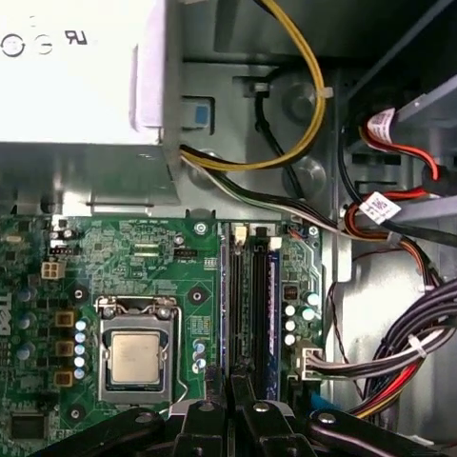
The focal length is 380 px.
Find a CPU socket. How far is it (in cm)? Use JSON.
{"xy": [138, 345], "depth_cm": 23.2}
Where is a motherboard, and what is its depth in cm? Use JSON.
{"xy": [85, 319], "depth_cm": 23.7}
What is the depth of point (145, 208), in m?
0.248
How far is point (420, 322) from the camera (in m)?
0.191
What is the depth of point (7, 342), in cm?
23.6
